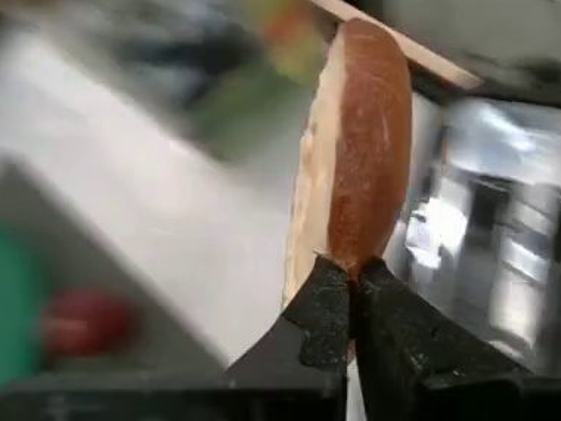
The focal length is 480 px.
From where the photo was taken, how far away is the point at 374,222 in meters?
0.103

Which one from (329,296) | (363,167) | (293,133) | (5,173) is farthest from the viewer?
(5,173)

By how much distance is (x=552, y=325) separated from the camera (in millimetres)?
254

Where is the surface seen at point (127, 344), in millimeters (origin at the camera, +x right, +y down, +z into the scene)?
(-155, 137, 497)

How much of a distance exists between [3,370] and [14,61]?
1.275 feet

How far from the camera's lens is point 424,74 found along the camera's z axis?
473 millimetres

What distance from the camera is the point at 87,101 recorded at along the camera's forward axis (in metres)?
0.587

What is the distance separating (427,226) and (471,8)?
33.8 cm

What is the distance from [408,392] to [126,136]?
54.5 cm

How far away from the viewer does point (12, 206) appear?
0.580m

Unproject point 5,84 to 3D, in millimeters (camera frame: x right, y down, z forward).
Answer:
(-358, -164, 631)

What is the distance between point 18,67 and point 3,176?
151mm

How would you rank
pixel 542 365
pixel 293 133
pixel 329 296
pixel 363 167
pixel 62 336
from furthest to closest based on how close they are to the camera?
pixel 293 133 > pixel 62 336 > pixel 542 365 > pixel 363 167 > pixel 329 296

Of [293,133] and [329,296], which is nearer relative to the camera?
[329,296]

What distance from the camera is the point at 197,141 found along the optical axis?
465 mm

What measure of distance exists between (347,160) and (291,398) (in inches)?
2.99

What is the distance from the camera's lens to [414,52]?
477 millimetres

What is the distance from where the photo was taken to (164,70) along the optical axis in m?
0.368

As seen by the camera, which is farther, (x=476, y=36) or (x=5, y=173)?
(x=5, y=173)

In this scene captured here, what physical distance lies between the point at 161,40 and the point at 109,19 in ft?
0.151

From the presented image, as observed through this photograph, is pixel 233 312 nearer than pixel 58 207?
Yes

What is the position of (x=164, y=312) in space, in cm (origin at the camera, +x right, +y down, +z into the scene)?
(-11.7, 10.4, 49.5)

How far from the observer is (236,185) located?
0.508 metres
